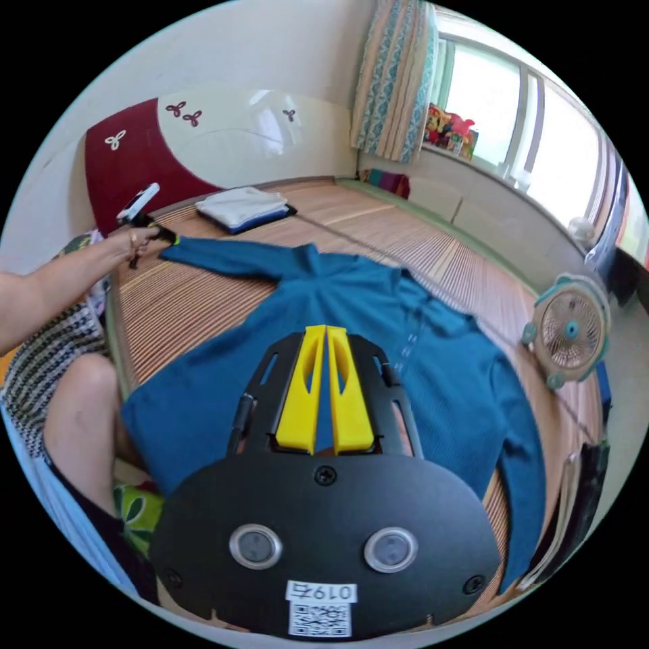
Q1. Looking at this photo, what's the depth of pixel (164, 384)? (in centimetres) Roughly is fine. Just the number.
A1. 27

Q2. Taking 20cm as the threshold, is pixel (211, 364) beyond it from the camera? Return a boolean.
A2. True

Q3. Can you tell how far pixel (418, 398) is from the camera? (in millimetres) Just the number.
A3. 321

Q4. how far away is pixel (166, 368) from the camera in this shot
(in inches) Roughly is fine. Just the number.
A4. 11

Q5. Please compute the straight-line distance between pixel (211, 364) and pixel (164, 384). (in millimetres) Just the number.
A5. 111

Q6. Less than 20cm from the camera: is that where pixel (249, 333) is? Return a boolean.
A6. False

